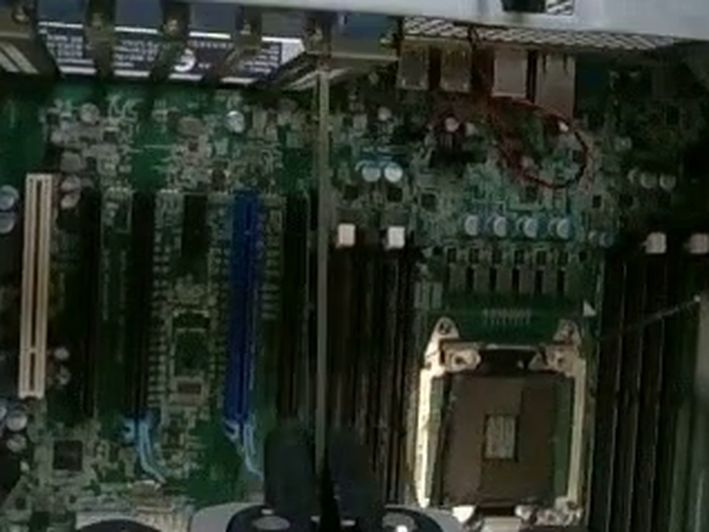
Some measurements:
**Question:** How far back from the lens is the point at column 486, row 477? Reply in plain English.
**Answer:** Estimated at 40 centimetres.

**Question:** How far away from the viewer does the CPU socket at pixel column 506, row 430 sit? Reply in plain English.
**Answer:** Close to 40 centimetres.

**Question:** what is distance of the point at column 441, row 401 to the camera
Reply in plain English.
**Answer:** Somewhere near 39 centimetres.

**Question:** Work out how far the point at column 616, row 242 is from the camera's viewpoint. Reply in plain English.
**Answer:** I'd say 40 centimetres.

